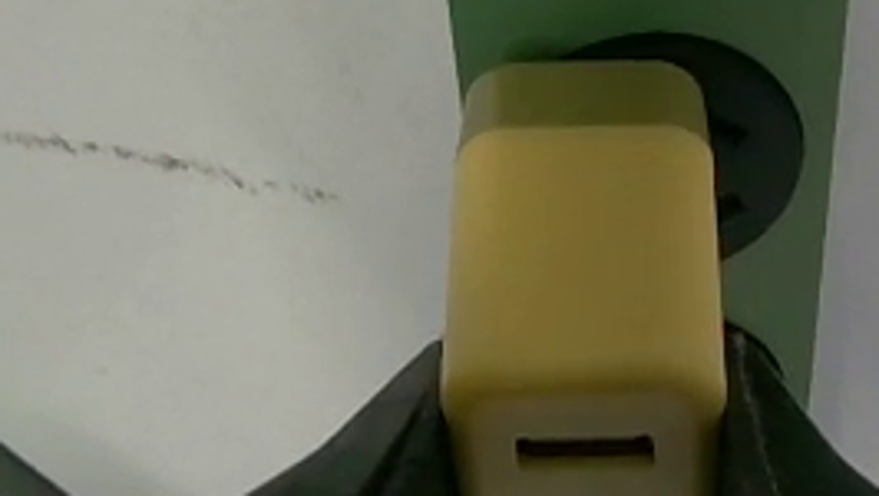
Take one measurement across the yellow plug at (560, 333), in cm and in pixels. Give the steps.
True size ≈ 2.7 cm
Opposite edges: (447, 333), (722, 333)
Size in the image = 722 - 447 = 275 px
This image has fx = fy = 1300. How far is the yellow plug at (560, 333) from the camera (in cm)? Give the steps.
Distance from the camera = focal length × true size / size in the image = 1300 × 2.7 / 275 = 12.8 cm
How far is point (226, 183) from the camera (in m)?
0.20
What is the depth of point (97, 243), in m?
0.20
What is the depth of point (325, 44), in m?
0.18
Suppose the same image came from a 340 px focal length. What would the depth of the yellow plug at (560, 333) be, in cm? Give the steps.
Distance from the camera = focal length × true size / size in the image = 340 × 2.7 / 275 = 3.3 cm
